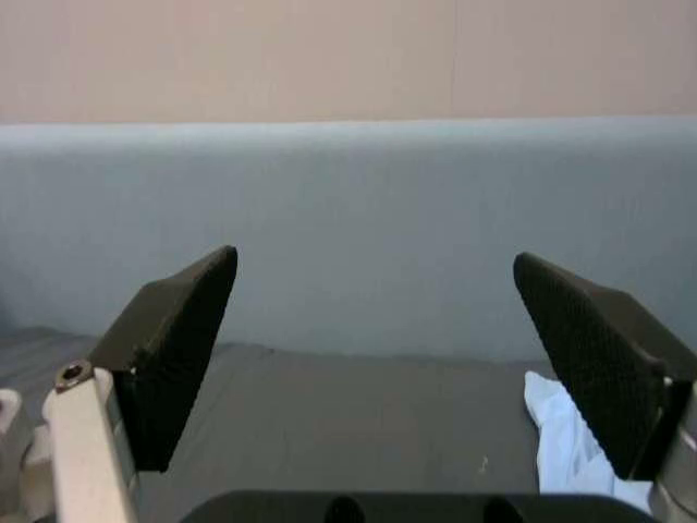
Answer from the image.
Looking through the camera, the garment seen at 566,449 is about 44.4 centimetres away.
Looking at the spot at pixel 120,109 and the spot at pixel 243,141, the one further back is the spot at pixel 120,109.
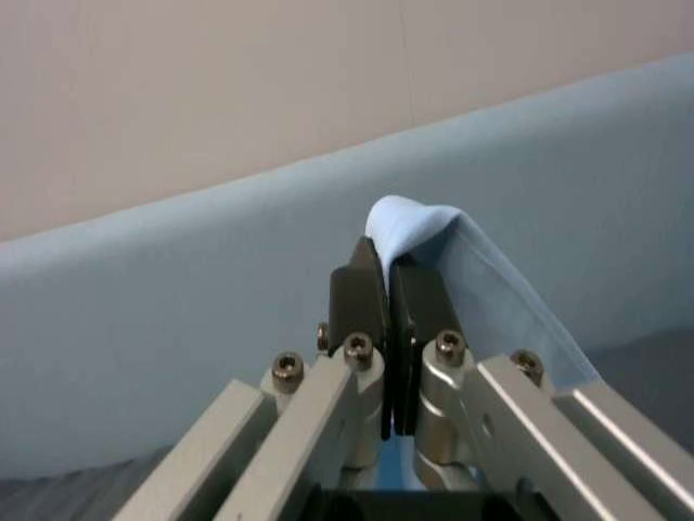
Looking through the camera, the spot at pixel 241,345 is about 67.2 centimetres away.
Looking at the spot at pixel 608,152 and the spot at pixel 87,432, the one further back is the spot at pixel 87,432.
